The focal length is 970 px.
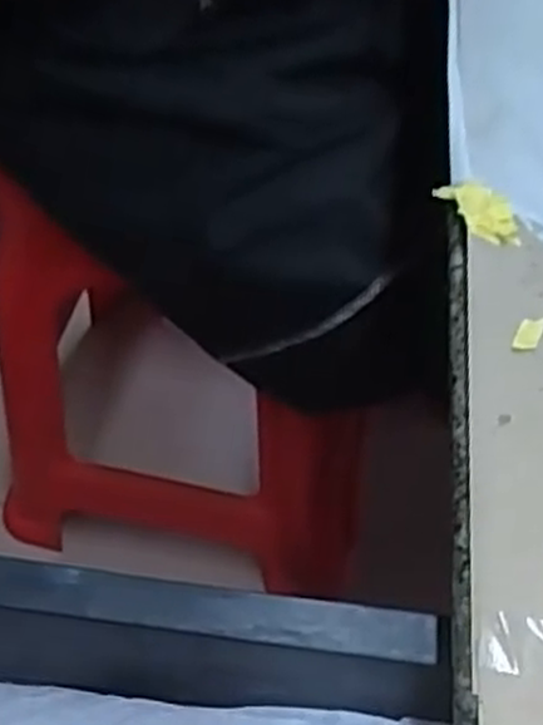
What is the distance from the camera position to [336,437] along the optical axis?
1019 millimetres

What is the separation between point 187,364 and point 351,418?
29.8 centimetres

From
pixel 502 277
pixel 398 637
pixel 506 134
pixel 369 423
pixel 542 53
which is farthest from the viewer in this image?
pixel 369 423

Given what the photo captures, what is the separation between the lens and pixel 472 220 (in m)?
0.37

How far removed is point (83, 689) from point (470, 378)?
173 millimetres

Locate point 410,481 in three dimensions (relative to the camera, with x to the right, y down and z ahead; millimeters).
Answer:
(147, 125, 1014)

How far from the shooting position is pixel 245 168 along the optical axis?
23.41 inches

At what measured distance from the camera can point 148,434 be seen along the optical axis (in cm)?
128.8

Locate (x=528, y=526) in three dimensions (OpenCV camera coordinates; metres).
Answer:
(0.080, 0.051, 0.295)

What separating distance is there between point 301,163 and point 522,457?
0.32m

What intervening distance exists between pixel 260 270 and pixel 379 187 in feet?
0.30

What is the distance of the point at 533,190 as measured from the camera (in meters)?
0.38

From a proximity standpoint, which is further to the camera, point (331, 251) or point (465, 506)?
point (331, 251)

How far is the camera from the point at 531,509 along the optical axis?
29.7cm

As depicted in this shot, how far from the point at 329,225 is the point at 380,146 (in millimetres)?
57

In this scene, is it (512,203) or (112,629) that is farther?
(512,203)

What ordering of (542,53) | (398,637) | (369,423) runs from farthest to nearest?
1. (369,423)
2. (542,53)
3. (398,637)

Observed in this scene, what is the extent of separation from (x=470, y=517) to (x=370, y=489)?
74.0 cm

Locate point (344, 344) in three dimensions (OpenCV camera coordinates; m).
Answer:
(0.047, -0.012, 0.625)

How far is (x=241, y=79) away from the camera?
59.5 centimetres

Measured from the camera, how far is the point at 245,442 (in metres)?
1.25

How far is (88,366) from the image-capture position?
127.0cm

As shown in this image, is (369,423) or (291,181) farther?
(369,423)
